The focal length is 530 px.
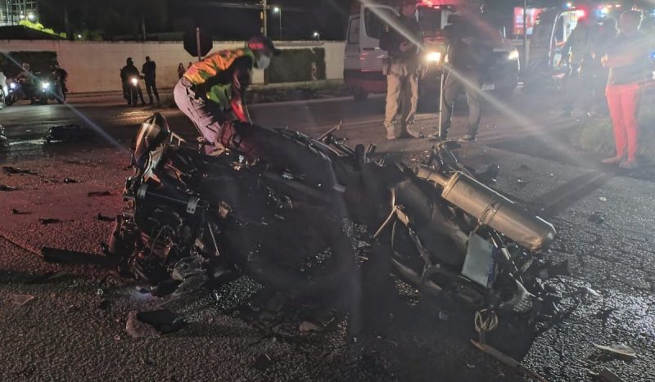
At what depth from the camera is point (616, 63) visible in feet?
23.4

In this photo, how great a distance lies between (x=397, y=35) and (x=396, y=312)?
21.3 ft

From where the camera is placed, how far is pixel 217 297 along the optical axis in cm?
361

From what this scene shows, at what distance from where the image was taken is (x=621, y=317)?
11.1 ft

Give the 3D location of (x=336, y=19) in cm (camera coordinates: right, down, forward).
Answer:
(75, -1500, 4584)

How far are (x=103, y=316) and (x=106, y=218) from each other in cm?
209

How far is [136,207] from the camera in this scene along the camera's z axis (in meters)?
3.78

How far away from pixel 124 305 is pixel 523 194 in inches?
177

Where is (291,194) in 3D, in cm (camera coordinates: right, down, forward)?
(-28, 3, 407)

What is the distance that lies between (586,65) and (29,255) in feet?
40.3

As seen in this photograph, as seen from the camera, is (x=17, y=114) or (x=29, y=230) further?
(x=17, y=114)

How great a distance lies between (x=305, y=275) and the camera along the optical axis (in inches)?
153

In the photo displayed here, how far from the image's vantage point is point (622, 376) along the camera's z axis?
279 centimetres

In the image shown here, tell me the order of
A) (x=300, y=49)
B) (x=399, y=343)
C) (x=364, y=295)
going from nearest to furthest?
(x=399, y=343), (x=364, y=295), (x=300, y=49)

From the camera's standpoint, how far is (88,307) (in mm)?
3469

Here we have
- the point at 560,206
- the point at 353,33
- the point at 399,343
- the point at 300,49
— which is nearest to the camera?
the point at 399,343

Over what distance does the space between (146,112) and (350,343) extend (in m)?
13.6

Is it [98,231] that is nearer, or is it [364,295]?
[364,295]

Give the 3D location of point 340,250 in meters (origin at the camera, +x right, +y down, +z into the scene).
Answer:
(0.10, 0.47, 4.12)

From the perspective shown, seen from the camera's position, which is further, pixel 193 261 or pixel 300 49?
pixel 300 49

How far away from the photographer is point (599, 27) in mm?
12422

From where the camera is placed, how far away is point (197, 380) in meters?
2.71

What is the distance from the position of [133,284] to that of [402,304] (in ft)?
6.31
